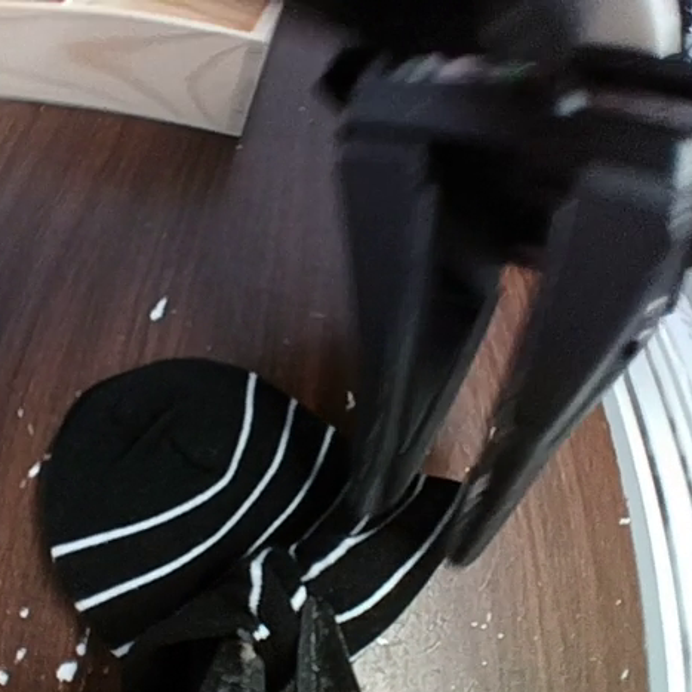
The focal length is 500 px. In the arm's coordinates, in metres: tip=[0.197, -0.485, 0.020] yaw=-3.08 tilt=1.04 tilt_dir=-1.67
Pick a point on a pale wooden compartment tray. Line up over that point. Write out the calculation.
Pale wooden compartment tray: at (181, 62)
Going straight down, the gripper lands at: (280, 624)
Gap right in the picture ≈ -0.048 m
Gap up in the picture ≈ 0.199 m
Picture right, in the arm's axes = (cos(yaw), sin(yaw)) = (cos(-3.08), sin(-3.08)) = (-0.998, -0.062)
Picture up, in the arm's axes = (-sin(yaw), cos(yaw)) = (0.062, -0.998)
Move = gap right · picture right + gap up · picture up = -0.048 · (-0.998, -0.062) + 0.199 · (0.062, -0.998) = (0.060, -0.196) m
New position = tip + move = (0.197, -0.485) + (0.060, -0.196) = (0.257, -0.681) m
Length of the move = √(0.060² + (-0.196)²) = 0.205 m
Lined up before moving (within 0.02 m)? 0.205 ≥ 0.02, so no
